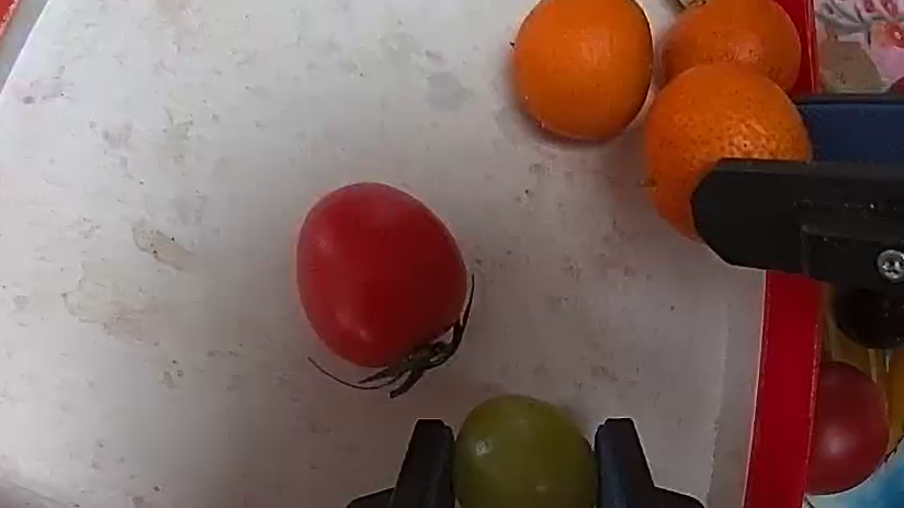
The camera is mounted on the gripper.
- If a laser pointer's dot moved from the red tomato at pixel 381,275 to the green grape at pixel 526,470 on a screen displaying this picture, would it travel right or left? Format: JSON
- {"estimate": "right"}
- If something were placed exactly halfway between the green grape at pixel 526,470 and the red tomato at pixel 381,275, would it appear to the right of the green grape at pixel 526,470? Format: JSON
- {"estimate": "no"}
